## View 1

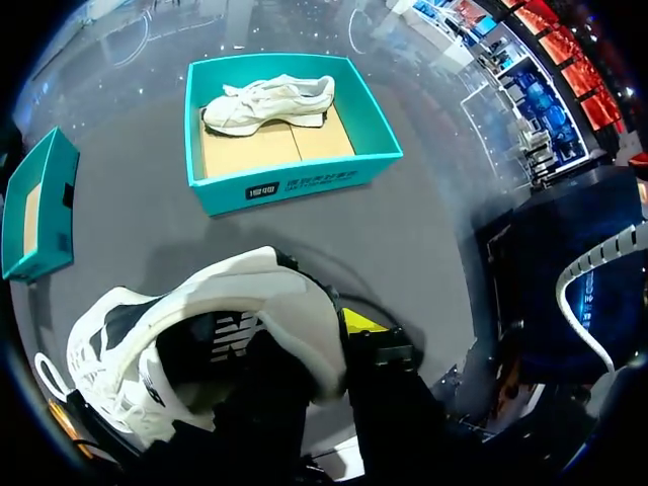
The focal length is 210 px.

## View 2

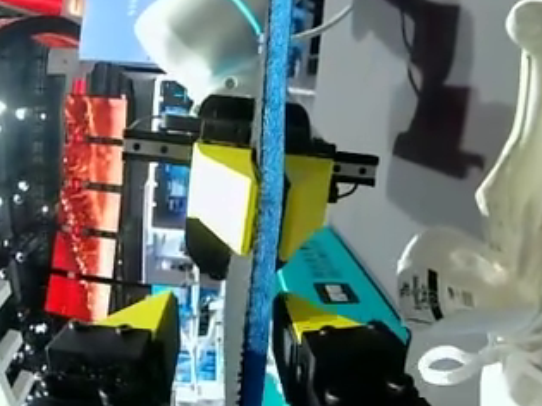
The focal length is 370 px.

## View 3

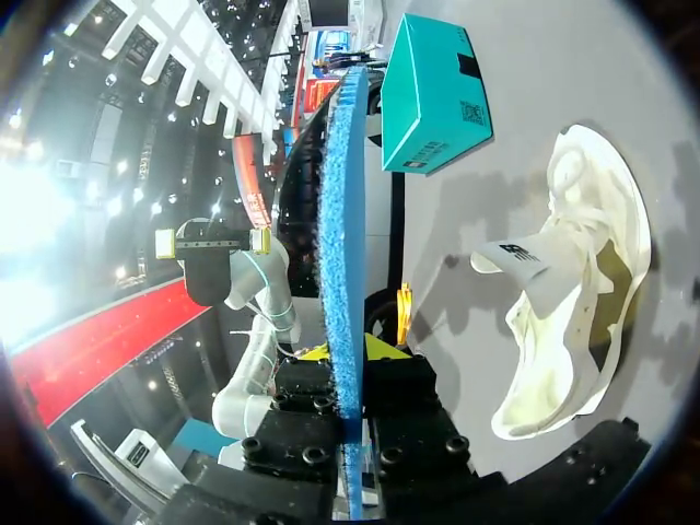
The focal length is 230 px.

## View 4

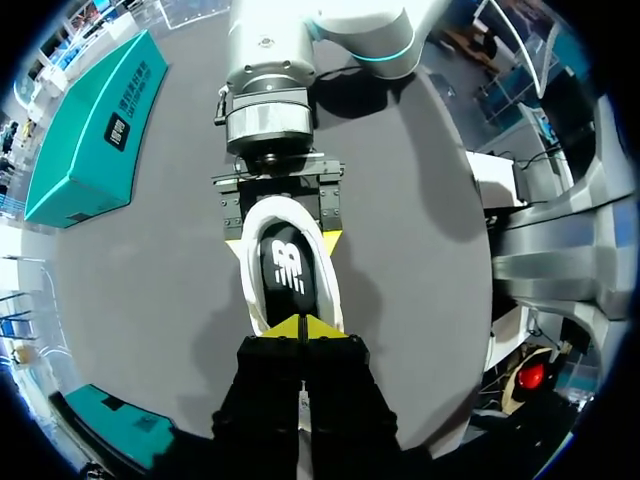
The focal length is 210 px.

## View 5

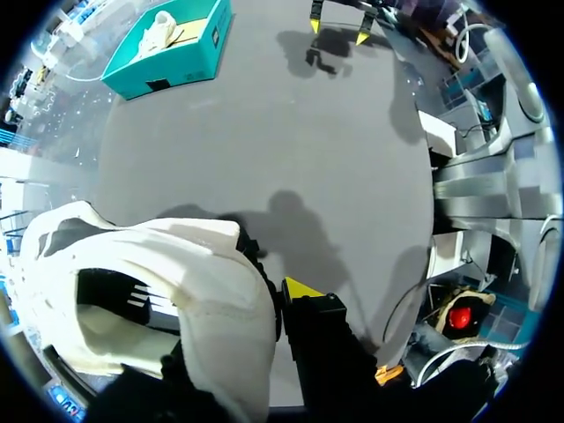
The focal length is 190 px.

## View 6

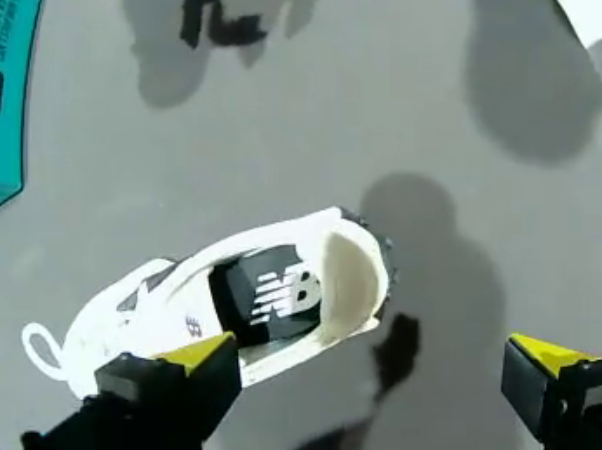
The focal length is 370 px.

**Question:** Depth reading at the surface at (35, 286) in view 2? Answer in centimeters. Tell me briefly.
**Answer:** 632.7 centimetres.

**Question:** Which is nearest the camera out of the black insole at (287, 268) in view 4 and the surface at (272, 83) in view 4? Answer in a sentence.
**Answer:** The surface at (272, 83) in view 4 is nearer.

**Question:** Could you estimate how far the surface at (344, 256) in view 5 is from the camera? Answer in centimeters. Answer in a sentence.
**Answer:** The camera is 38.4 centimetres from the surface at (344, 256) in view 5.

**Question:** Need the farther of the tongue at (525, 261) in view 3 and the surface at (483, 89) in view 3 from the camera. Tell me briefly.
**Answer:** Farther: the surface at (483, 89) in view 3

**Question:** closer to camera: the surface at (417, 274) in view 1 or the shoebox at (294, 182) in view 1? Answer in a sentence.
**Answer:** The shoebox at (294, 182) in view 1 is nearer the lens.

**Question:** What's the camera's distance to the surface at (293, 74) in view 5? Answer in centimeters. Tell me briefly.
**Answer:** 37.9 centimetres, roughly.

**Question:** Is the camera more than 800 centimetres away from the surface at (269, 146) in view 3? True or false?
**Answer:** False.

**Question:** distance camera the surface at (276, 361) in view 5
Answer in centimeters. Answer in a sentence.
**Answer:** Its depth is about 37.8 centimetres.

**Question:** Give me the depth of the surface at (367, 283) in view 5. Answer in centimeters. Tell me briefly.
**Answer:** 38.7 centimetres, roughly.

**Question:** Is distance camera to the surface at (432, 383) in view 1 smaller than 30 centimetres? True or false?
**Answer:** False.

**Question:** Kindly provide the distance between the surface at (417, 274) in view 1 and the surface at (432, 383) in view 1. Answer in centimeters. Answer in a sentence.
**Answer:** It's about 34.9 centimetres.

